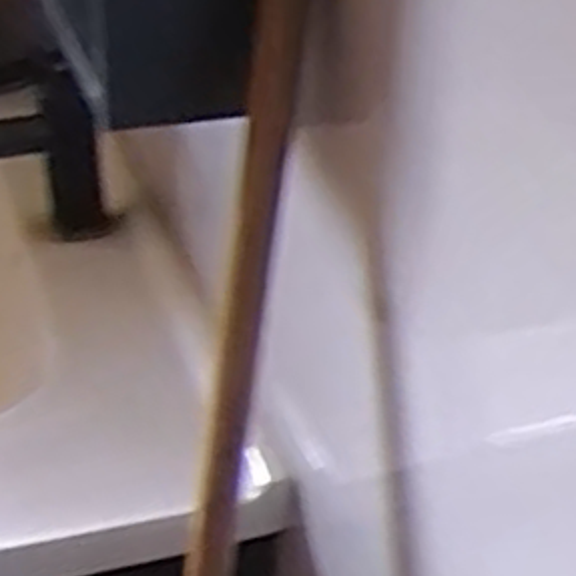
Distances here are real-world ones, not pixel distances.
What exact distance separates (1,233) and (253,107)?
518mm

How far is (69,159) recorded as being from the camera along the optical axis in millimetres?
1087

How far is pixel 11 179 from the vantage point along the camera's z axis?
1.105m

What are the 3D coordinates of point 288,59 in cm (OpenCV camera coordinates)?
(0.0, -12.4, 66.8)

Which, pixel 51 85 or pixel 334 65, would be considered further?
pixel 51 85

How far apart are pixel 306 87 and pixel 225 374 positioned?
178mm

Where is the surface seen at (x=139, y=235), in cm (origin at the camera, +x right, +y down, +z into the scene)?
(-13.8, -4.8, 114.1)

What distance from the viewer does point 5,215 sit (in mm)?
1129

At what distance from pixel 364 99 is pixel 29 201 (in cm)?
53.0

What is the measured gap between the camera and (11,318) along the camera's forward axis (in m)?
1.161

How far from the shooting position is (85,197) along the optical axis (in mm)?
1130

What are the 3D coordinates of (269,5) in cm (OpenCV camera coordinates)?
(-0.9, -14.8, 64.8)

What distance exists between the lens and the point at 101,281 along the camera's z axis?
114.9 cm

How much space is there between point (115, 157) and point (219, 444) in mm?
413

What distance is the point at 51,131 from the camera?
1.065m

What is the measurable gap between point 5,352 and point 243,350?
20.37 inches

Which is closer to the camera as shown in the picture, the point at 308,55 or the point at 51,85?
the point at 308,55

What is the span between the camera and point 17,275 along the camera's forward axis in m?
1.146

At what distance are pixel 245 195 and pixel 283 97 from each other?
2.46 inches

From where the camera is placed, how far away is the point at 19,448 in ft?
3.038
